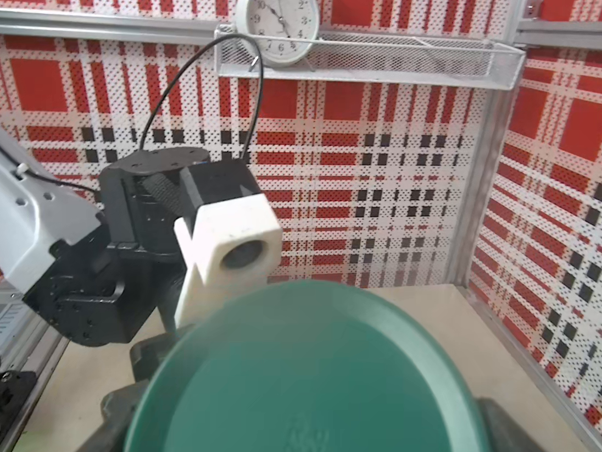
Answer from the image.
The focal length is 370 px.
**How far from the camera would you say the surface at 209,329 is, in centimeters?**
9 centimeters

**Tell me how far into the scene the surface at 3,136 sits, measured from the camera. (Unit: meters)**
0.27 meters

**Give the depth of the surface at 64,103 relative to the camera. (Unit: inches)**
23 inches

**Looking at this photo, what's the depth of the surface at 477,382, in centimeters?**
56 centimeters

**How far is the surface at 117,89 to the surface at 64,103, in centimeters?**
9 centimeters

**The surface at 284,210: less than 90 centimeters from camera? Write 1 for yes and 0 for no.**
1

